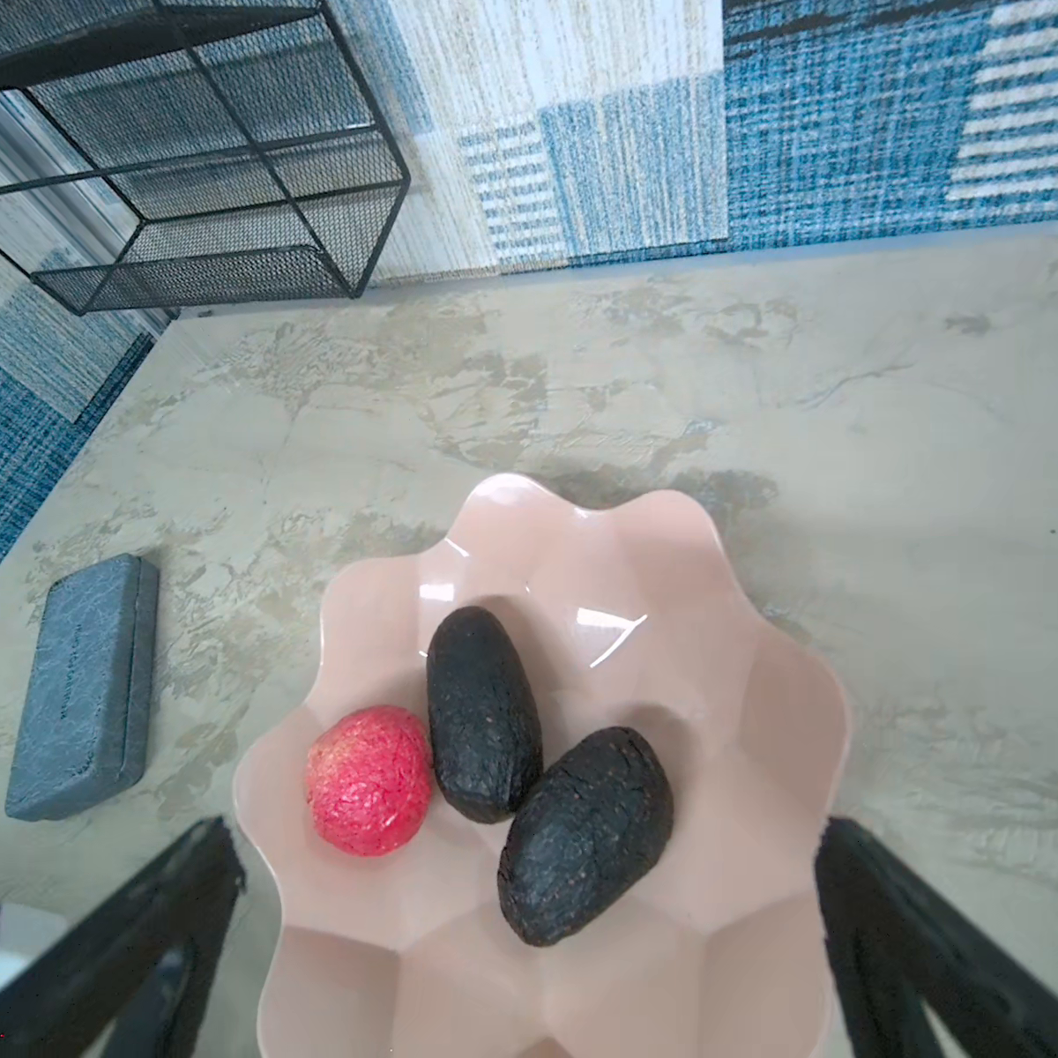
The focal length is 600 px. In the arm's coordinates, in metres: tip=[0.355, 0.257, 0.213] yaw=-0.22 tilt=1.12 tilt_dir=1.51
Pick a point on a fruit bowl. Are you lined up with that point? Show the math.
Fruit bowl: pixel (403, 967)
Spot straight below the gripper: (663, 933)
Offset right in the picture ≈ -0.106 m
Offset up in the picture ≈ -0.009 m
Picture right, in the arm's axes = (cos(yaw), sin(yaw)) = (cos(-0.22), sin(-0.22)) = (0.976, -0.218)
Picture up, in the arm's axes = (-sin(yaw), cos(yaw)) = (0.218, 0.976)
Move = offset right · picture right + offset up · picture up = -0.106 · (0.976, -0.218) + (-0.009) · (0.218, 0.976) = (-0.105, 0.014) m
Goal = tip + move = (0.355, 0.257) + (-0.105, 0.014) = (0.250, 0.271) m
Distance to move = √((-0.105)² + 0.014²) = 0.106 m
Lined up (within 0.02 m)? 0.106 ≥ 0.02, so no
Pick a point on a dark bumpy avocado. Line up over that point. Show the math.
Dark bumpy avocado: pixel (597, 817)
Spot straight below the gripper: (663, 933)
Offset right in the picture ≈ -0.014 m
Offset up in the picture ≈ 0.033 m
Picture right, in the arm's axes = (cos(yaw), sin(yaw)) = (cos(-0.22), sin(-0.22)) = (0.976, -0.218)
Picture up, in the arm's axes = (-sin(yaw), cos(yaw)) = (0.218, 0.976)
Move = offset right · picture right + offset up · picture up = -0.014 · (0.976, -0.218) + 0.033 · (0.218, 0.976) = (-0.006, 0.035) m
Goal = tip + move = (0.355, 0.257) + (-0.006, 0.035) = (0.349, 0.292) m
Distance to move = √((-0.006)² + 0.035²) = 0.036 m
Lined up already (within 0.02 m)? 0.036 ≥ 0.02, so no
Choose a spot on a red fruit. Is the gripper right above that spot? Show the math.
Red fruit: pixel (368, 762)
Spot straight below the gripper: (663, 933)
Offset right in the picture ≈ -0.107 m
Offset up in the picture ≈ 0.056 m
Picture right, in the arm's axes = (cos(yaw), sin(yaw)) = (cos(-0.22), sin(-0.22)) = (0.976, -0.218)
Picture up, in the arm's axes = (-sin(yaw), cos(yaw)) = (0.218, 0.976)
Move = offset right · picture right + offset up · picture up = -0.107 · (0.976, -0.218) + 0.056 · (0.218, 0.976) = (-0.092, 0.078) m
Goal = tip + move = (0.355, 0.257) + (-0.092, 0.078) = (0.263, 0.335) m
Distance to move = √((-0.092)² + 0.078²) = 0.121 m
Lined up (within 0.02 m)? 0.121 ≥ 0.02, so no
